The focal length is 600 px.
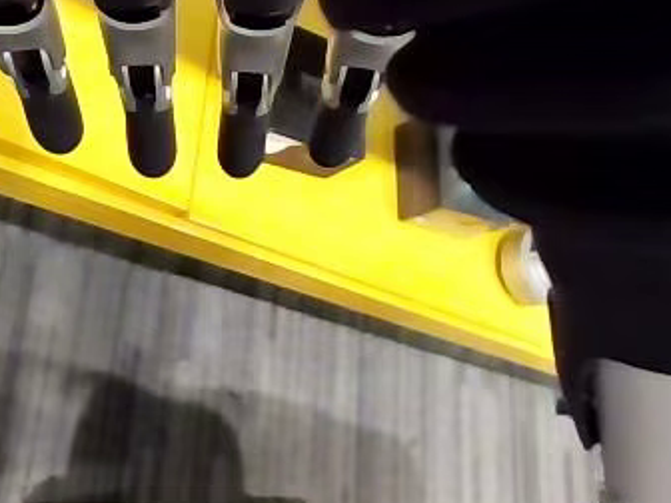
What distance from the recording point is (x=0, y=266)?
0.587 meters

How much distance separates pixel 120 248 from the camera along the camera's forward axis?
0.670m

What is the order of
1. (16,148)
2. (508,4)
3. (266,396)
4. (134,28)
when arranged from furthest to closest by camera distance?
(266,396), (16,148), (134,28), (508,4)

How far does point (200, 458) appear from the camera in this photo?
685mm

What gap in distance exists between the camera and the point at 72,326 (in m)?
0.621

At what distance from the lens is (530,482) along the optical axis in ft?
3.418

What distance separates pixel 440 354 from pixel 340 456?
0.816 ft

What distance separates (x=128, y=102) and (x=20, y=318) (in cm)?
51.2

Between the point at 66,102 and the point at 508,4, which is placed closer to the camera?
the point at 508,4

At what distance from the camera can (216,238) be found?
0.524 metres

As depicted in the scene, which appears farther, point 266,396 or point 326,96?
point 266,396

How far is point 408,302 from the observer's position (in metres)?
0.663

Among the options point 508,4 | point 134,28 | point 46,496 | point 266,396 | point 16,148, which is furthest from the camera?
point 266,396

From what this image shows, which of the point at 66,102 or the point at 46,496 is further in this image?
the point at 46,496

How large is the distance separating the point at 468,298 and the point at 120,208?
16.53 inches

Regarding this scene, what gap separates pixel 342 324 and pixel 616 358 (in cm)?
79.7

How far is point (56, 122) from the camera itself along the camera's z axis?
0.478 ft

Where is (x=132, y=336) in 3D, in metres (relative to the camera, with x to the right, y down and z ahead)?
(-0.230, 0.096, 0.662)

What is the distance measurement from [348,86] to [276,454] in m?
0.674

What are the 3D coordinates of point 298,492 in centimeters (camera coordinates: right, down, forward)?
(-4.9, 30.2, 76.0)

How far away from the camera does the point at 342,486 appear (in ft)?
2.635

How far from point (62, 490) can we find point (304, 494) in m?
0.304

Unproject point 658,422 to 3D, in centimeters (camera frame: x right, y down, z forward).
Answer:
(3.3, 1.8, 6.7)
